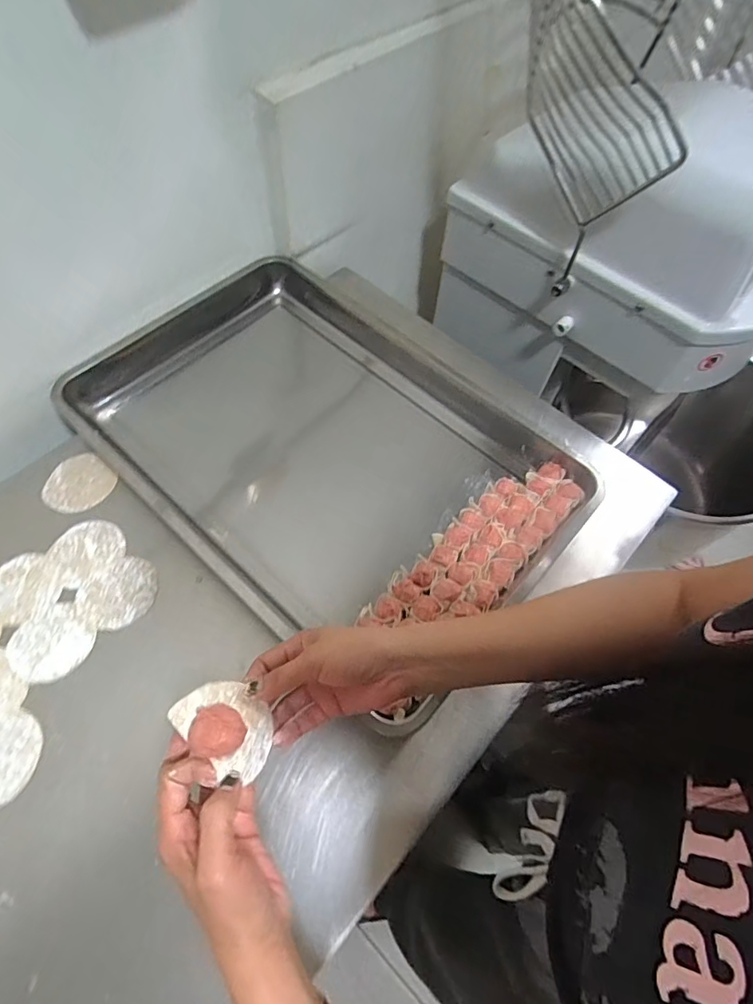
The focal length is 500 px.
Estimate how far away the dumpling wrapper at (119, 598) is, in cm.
54.9
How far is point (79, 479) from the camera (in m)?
0.609
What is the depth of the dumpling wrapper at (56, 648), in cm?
51.7
